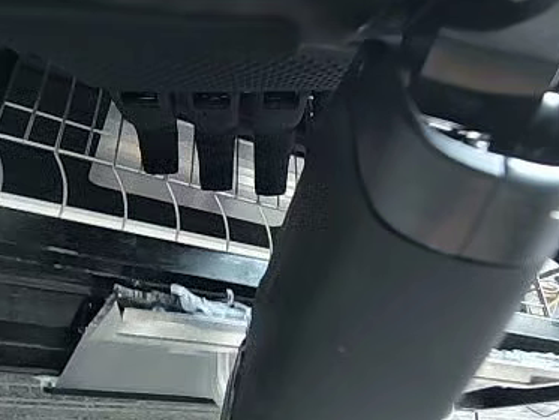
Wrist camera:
range to the spot at pixel [445, 374] ... 73 millimetres
the spot at pixel [122, 407] range from camera ... 695 millimetres
the spot at pixel [322, 188] range from camera ... 66 millimetres
the spot at pixel [108, 68] depth from viewpoint ... 70 millimetres
